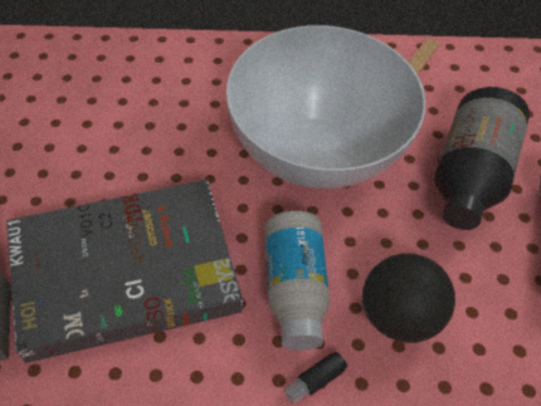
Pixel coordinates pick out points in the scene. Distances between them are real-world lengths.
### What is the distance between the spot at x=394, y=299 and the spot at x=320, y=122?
~8.8 inches.

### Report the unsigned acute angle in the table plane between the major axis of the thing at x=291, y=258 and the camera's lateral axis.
~87 degrees.

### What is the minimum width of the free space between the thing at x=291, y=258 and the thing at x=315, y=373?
~0.4 inches.

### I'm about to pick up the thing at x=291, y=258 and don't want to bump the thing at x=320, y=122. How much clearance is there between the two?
~1.0 inches.

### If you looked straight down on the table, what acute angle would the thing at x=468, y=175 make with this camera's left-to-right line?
~68 degrees.

